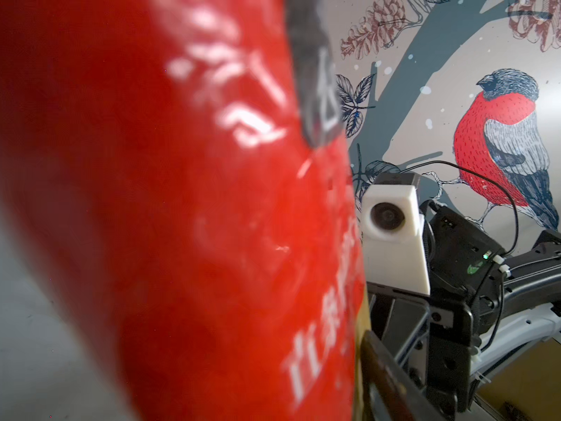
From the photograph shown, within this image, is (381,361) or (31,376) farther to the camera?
(31,376)

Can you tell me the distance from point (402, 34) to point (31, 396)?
85.6cm

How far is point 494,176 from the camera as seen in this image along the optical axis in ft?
1.76

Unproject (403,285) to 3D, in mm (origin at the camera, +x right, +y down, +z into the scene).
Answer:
(92, 52, 174)

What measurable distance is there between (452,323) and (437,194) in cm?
54.0

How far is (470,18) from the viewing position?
501mm

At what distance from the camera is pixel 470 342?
147 mm

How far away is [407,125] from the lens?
0.59 m

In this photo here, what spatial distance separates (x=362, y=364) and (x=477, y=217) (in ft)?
2.21

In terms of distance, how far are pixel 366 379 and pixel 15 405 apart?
347mm

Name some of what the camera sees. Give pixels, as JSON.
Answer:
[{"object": "pack", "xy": [176, 218]}]

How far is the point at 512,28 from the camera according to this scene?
0.47 metres

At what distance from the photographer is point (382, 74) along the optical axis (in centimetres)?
59.4

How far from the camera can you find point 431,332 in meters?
0.16

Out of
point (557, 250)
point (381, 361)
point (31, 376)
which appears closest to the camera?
point (381, 361)

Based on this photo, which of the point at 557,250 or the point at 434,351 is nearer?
the point at 434,351

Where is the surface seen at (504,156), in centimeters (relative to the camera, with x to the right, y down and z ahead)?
(52.2, -11.8, 52.1)

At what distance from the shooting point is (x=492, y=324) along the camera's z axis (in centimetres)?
24.8
